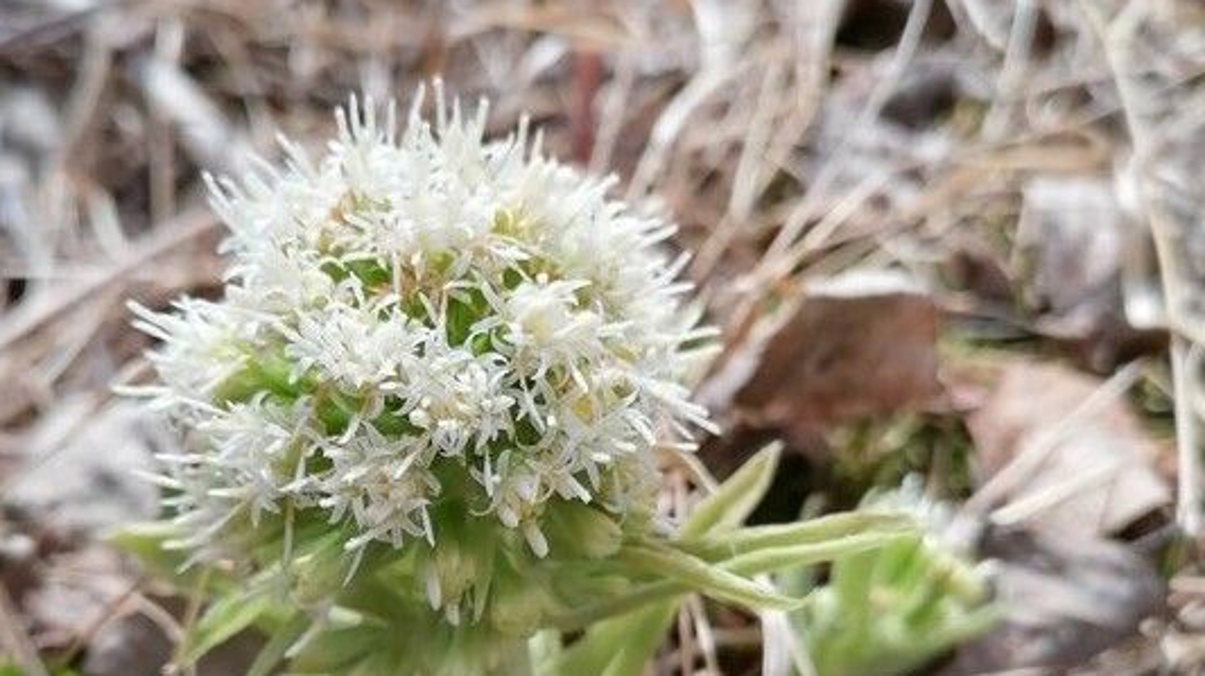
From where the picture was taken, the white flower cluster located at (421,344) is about 20.3 centimeters away.
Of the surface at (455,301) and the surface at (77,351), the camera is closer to the surface at (455,301).
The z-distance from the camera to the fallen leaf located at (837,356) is 27.7 centimeters.
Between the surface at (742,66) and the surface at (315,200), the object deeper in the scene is the surface at (742,66).
